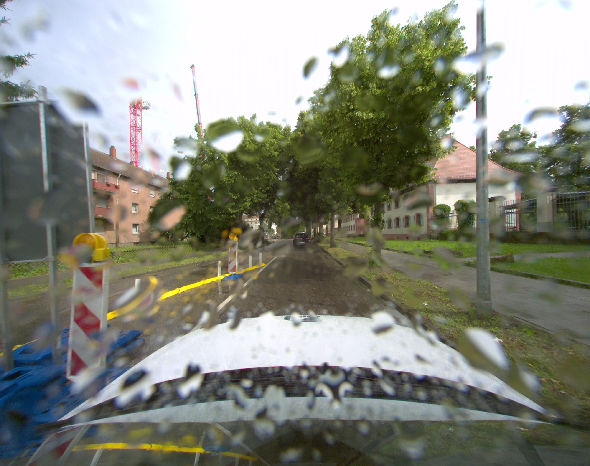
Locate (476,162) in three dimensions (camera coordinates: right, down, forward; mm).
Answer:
(2927, -1135, 3646)

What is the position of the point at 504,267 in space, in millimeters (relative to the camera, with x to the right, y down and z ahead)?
(6208, 1069, 6655)

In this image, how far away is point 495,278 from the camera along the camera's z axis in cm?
575

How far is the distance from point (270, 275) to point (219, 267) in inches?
69.5

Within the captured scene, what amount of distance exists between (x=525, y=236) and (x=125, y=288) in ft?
69.4

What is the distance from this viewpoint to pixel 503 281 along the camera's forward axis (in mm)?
5443

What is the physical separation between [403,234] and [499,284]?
97.0ft

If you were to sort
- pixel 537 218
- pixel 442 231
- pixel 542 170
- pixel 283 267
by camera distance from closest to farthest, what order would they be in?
pixel 283 267
pixel 537 218
pixel 442 231
pixel 542 170

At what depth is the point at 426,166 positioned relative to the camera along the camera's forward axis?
23.0 ft

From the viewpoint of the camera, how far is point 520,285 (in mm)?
5032

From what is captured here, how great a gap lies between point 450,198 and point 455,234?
661 cm

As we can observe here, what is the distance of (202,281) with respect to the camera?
7.23 meters

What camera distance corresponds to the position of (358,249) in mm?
16058

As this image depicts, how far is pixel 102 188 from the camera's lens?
2349 centimetres

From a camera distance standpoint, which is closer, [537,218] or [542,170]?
[537,218]

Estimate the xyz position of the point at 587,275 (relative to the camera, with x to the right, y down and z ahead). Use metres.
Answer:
(6.81, 1.03, 5.22)

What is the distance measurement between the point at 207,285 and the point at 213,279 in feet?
0.91

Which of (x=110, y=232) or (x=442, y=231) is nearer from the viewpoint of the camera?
(x=442, y=231)

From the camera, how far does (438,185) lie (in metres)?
25.8

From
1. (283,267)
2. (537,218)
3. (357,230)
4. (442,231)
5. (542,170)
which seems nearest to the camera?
(283,267)

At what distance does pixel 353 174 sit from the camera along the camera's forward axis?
811cm

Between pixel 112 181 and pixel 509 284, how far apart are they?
34976 millimetres

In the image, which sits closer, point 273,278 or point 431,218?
point 273,278
